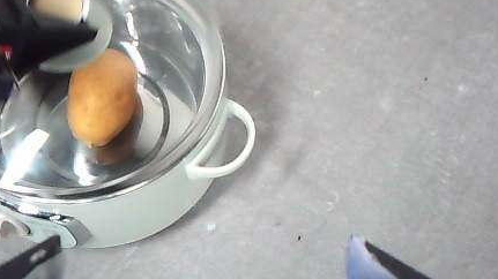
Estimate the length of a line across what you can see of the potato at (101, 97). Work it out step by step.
Real span ≈ 6.0 cm
Opposite edges: (68, 97), (136, 97)
Span in pixels = 136 − 68 = 68 px
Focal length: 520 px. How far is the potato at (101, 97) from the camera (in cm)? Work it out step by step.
Distance from the camera = focal length × real span / span in pixels = 520 × 6.0 / 68 = 45.9 cm
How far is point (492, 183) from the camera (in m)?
0.525
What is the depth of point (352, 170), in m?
0.534
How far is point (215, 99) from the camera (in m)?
0.415
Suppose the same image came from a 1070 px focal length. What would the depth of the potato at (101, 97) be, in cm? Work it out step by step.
Distance from the camera = focal length × real span / span in pixels = 1070 × 6.0 / 68 = 94.4 cm
